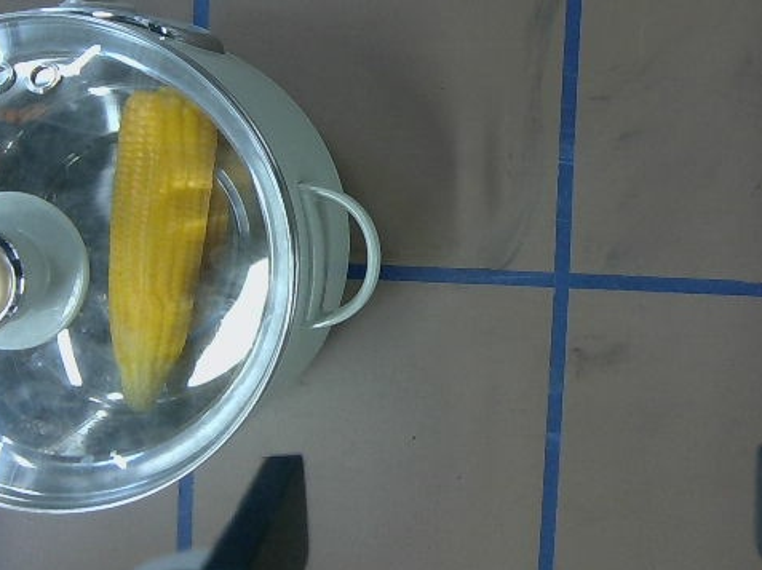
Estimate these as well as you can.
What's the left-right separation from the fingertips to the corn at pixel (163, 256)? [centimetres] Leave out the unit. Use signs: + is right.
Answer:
-17.6
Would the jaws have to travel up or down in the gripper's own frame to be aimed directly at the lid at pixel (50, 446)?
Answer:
down
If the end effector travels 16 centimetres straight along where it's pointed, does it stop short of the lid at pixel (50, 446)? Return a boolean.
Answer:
true
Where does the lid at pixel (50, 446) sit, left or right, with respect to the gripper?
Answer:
left
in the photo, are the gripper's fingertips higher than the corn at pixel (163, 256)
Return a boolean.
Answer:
false
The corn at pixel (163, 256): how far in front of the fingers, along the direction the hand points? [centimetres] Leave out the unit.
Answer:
23.6
